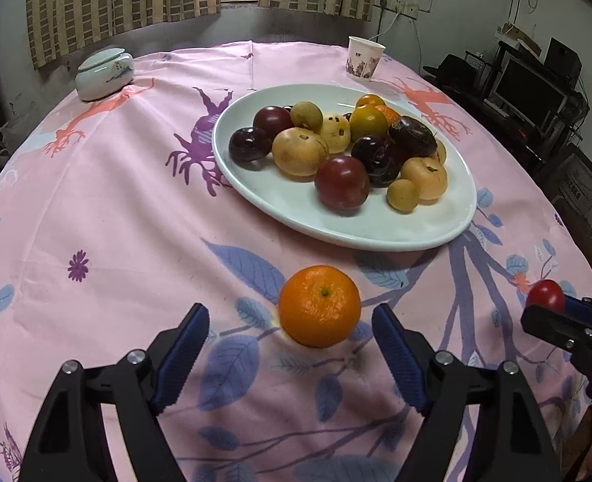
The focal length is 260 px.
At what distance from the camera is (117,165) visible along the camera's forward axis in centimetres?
21.1

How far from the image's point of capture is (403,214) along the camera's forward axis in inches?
7.89

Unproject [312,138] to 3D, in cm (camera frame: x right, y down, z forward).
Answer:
(1.4, -8.3, 19.5)

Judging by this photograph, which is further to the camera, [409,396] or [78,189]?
[78,189]

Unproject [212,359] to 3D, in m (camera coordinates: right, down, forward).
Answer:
(-0.046, 0.067, 0.127)

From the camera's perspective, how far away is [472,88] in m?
0.860

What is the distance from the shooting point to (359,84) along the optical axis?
15.38 inches

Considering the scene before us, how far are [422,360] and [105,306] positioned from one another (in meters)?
0.182

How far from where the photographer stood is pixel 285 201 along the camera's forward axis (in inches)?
7.55

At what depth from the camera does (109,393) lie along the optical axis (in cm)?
5.6

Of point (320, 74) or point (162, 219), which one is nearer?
point (162, 219)

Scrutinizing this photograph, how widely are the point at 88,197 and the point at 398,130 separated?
0.299m

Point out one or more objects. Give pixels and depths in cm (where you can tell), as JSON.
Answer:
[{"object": "orange", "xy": [320, 305], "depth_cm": 12.3}, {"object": "plate", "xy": [290, 207]}]

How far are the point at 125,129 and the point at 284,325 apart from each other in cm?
30.7

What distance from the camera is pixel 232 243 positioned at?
17.1 centimetres

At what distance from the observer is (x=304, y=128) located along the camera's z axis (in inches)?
8.06

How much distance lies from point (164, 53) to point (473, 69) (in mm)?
1304

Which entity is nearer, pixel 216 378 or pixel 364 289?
pixel 216 378
